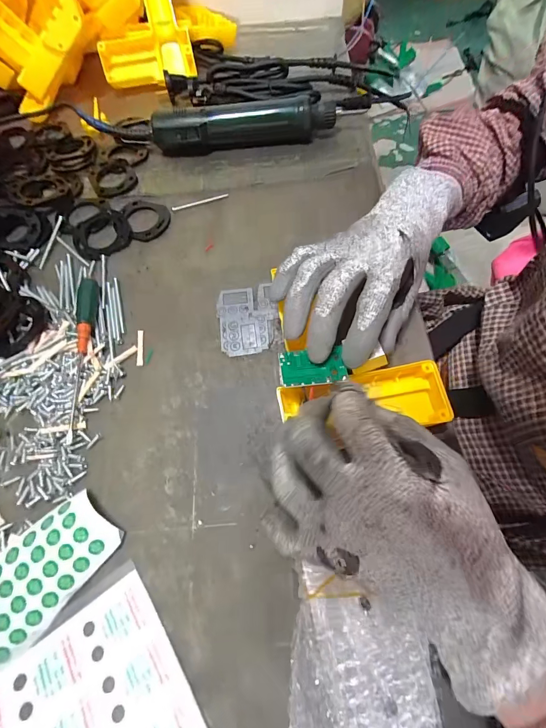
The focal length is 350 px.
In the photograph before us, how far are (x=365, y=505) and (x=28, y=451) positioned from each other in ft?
0.84

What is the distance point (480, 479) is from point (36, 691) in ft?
1.32

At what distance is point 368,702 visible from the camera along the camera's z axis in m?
0.20

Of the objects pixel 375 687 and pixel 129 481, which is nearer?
pixel 375 687

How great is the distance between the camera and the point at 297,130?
0.40m

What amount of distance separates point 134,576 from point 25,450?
12.8 cm

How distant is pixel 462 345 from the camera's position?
422 mm

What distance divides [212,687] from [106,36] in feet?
2.30

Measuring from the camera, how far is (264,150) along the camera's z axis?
0.40 metres

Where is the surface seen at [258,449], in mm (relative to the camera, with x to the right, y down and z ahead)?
(-11, 64, 271)

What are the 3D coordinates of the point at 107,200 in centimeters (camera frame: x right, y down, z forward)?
(-18.3, -18.2, 37.4)

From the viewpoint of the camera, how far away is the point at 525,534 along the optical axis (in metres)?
0.36

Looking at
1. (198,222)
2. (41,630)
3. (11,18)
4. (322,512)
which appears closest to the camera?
(322,512)

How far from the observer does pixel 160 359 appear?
303 mm

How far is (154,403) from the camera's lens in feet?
0.95

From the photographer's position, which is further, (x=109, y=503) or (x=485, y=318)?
(x=485, y=318)

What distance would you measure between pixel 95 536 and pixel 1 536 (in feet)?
0.24

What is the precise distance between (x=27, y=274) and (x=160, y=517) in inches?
10.82

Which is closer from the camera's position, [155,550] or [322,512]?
[322,512]

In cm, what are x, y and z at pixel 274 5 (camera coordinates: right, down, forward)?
(0.2, -62.0, 56.2)

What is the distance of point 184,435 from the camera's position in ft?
0.91

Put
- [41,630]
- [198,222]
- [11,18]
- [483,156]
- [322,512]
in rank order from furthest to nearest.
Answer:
[11,18]
[198,222]
[483,156]
[41,630]
[322,512]

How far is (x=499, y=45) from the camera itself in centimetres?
95.6
